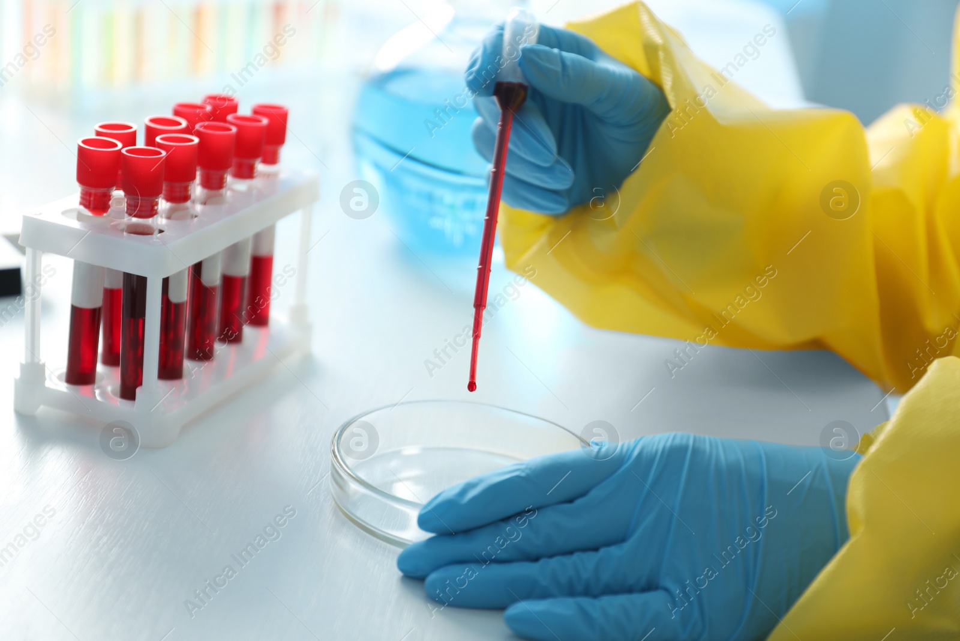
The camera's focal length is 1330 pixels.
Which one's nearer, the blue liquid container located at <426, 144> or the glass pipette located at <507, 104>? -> glass pipette
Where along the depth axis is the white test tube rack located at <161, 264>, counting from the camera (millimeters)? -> 454
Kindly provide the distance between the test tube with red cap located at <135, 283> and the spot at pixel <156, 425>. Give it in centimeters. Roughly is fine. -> 5
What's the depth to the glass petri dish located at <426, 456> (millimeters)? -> 494
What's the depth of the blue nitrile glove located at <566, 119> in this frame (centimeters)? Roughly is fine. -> 61
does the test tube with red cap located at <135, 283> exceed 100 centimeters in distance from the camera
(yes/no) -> No
